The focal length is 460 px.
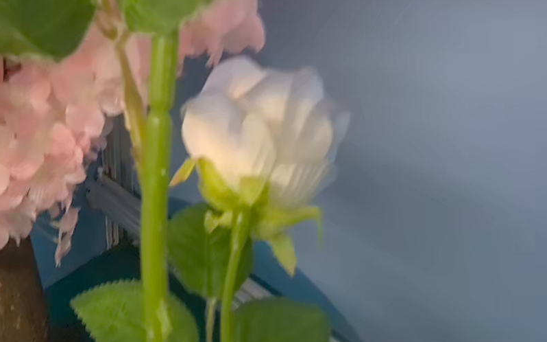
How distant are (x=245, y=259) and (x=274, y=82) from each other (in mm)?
68

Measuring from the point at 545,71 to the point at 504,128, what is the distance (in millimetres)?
44

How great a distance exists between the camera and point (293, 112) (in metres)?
0.184

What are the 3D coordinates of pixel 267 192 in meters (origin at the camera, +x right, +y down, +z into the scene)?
(-0.004, 0.007, 0.187)

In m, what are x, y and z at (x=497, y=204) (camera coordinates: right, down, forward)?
(0.154, 0.021, 0.401)

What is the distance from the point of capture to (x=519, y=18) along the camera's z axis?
13.57 inches

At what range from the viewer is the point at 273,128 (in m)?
0.181

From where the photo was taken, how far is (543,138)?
36.5 centimetres

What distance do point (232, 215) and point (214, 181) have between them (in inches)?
0.56

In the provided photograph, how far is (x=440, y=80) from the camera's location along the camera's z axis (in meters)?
0.387

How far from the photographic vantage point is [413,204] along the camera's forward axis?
44.1 cm

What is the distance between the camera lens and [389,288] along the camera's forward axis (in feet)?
1.590

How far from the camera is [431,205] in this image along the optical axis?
0.432 m

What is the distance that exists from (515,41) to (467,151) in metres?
0.080

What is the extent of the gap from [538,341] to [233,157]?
13.28 inches

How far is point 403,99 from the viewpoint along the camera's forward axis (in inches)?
16.11

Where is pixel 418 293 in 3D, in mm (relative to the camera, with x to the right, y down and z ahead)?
(118, 99, 469)

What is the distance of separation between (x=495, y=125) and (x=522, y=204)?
2.21 inches
